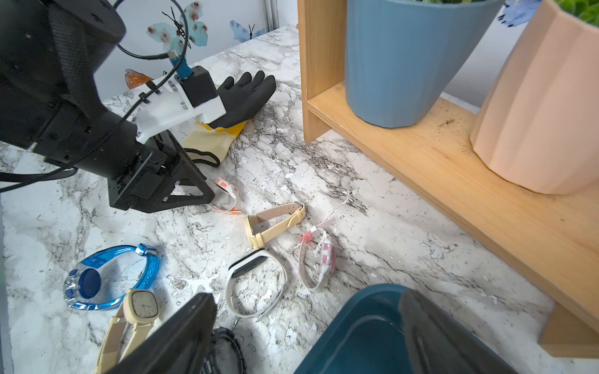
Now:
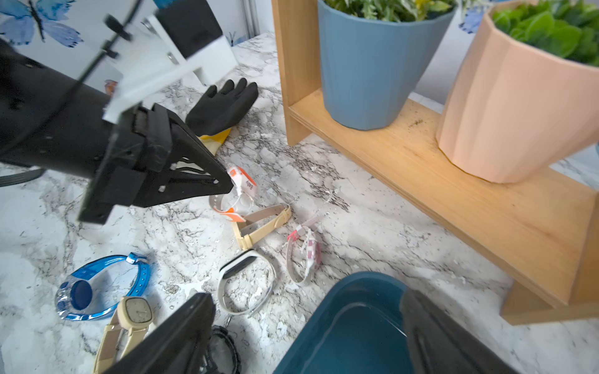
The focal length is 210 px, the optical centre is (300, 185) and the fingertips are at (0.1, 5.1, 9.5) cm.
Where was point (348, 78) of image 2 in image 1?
[377, 69]
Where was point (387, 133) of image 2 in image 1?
[414, 132]
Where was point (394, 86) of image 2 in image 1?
[427, 80]
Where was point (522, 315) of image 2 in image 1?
[565, 347]
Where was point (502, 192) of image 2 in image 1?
[548, 205]
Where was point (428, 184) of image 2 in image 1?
[461, 191]
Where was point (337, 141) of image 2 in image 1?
[358, 138]
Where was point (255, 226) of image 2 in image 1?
[267, 224]
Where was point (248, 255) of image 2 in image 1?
[258, 254]
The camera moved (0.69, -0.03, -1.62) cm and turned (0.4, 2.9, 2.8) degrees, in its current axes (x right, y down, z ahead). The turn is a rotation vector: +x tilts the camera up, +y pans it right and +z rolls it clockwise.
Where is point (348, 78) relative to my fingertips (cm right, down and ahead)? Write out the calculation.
Same point in image 1: (377, 69)
Lens distortion: small
Corrected for the turn = (377, 69) rotated by (-0.4, -2.9, -2.8) degrees = (359, 69)
Parallax in x = 359 − 348 = 11 px
Pixels from centre = 359 − 300 = 59 px
Depth = (focal length × move right − pixels from centre × move ahead) / parallax = (210 × 0.69 − 59 × (-1.62)) / 11 = (144.9 − (-95.58)) / 11 = 240.48 / 11 = 21.9 cm
Right of the camera ≈ 5.0 cm
Down from the camera ≈ -10.4 cm
From the fingertips = (right, down, depth) − fingertips = (5.0, -10.4, 21.9) − (0.1, 5.1, 9.5) = (4.9, -15.5, 12.4) cm
If I closed now, would that point be between the fingertips? no
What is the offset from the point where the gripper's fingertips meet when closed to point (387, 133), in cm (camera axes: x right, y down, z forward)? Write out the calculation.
Same point in image 1: (414, 132)
Lens distortion: small
Corrected for the turn = (414, 132) rotated by (-0.4, -2.9, -2.8) degrees = (398, 130)
Parallax in x = 398 − 387 = 11 px
Pixels from centre = 398 − 300 = 98 px
Depth = (focal length × move right − pixels from centre × move ahead) / parallax = (210 × 0.69 − 98 × (-1.62)) / 11 = (144.9 − (-158.76)) / 11 = 303.66 / 11 = 27.6 cm
Right of the camera ≈ 11.4 cm
Down from the camera ≈ -6.4 cm
From the fingertips = (right, down, depth) − fingertips = (11.4, -6.4, 27.6) − (0.1, 5.1, 9.5) = (11.3, -11.5, 18.1) cm
If I closed now, would that point be between the fingertips? no
